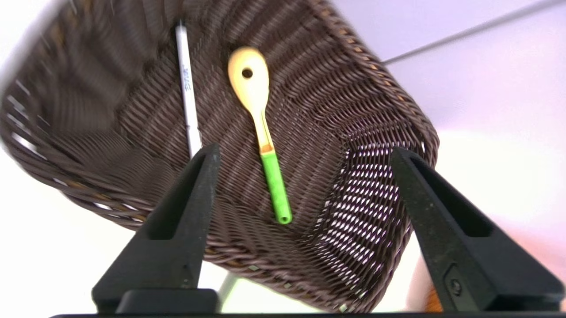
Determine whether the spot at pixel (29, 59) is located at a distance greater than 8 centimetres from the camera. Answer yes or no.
Yes.
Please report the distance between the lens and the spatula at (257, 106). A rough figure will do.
27 centimetres.
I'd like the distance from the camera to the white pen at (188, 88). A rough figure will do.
25 centimetres.
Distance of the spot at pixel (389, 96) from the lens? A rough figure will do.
26 centimetres.
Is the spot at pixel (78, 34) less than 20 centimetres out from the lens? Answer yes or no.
Yes.
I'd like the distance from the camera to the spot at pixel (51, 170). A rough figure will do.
14 centimetres.
